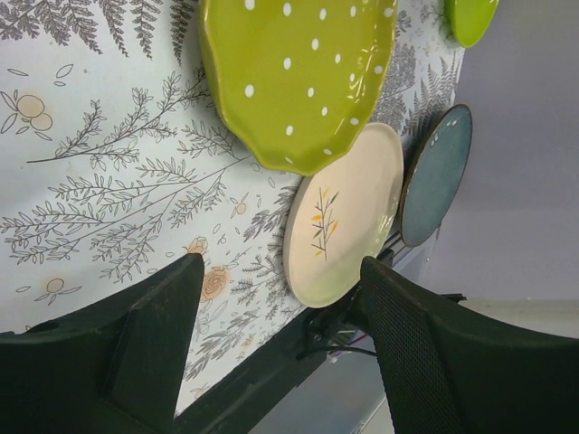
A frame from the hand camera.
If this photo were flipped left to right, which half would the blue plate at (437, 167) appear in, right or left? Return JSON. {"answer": "left"}
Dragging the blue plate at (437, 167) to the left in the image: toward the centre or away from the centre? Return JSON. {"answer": "toward the centre"}
